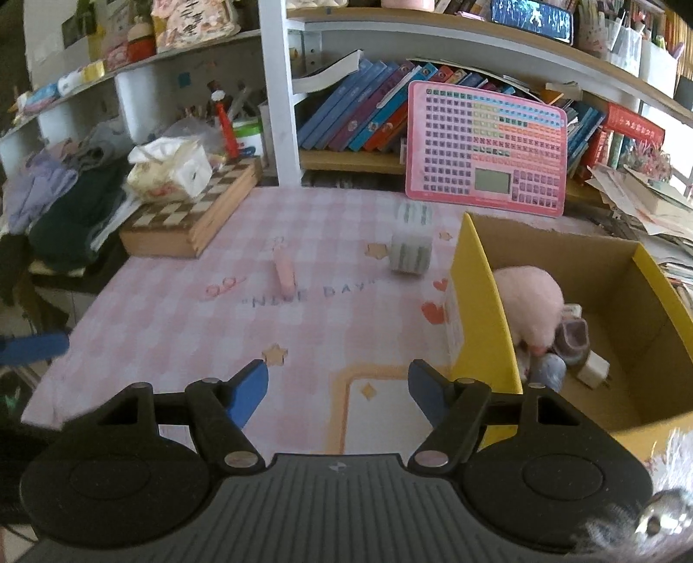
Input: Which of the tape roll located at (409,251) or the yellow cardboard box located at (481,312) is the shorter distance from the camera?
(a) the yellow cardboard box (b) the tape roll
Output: (a)
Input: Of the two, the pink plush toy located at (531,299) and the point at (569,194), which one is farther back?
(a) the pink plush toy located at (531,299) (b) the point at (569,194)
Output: (b)
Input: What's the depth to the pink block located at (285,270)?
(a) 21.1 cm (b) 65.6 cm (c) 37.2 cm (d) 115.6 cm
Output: (c)
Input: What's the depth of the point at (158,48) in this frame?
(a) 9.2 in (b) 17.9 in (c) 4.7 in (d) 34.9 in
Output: (b)
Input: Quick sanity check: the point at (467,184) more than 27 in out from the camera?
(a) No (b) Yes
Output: (a)
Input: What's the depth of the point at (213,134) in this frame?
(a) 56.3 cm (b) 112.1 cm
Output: (a)
